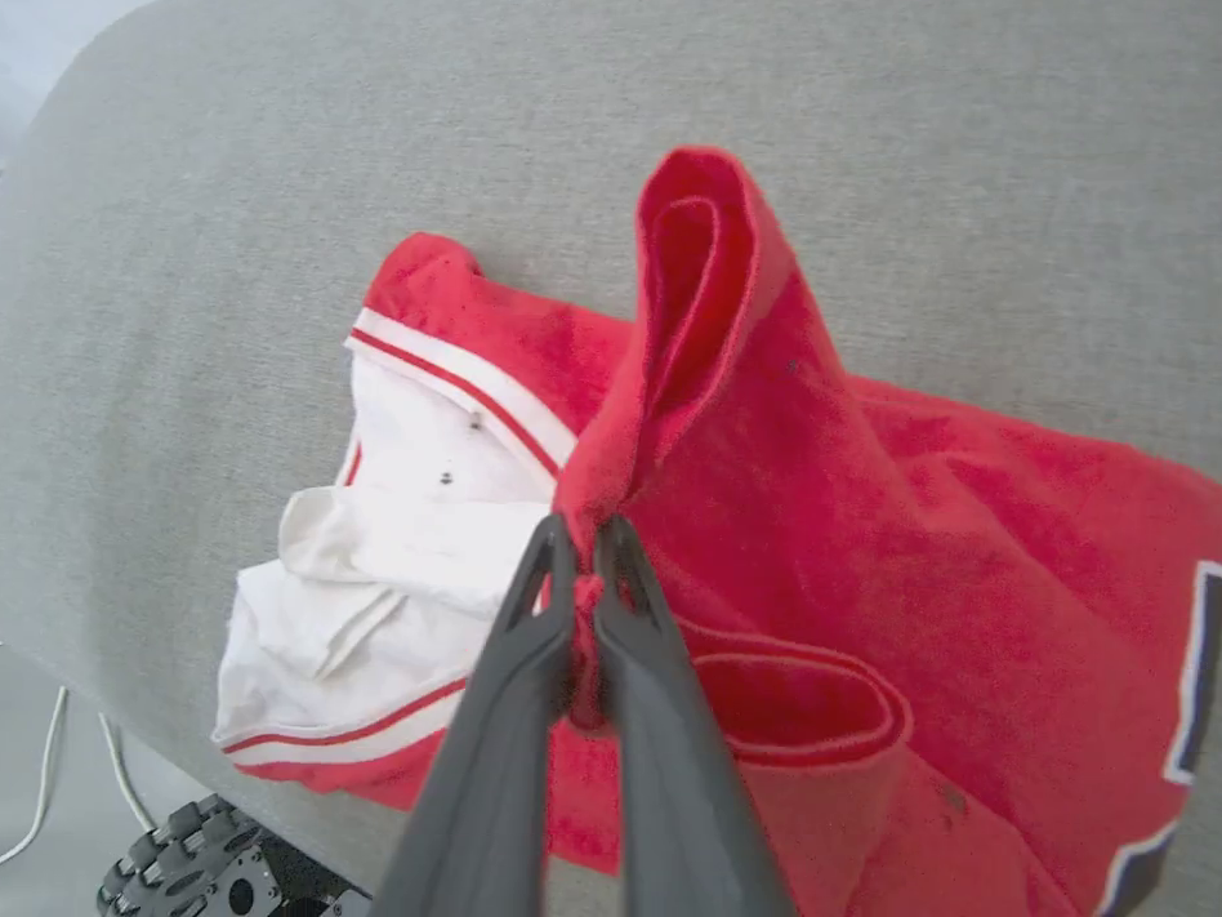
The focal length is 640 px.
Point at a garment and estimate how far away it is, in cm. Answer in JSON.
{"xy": [923, 504], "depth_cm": 14.6}
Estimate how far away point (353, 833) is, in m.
0.226
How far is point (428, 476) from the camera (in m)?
0.210
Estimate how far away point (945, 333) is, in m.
0.176
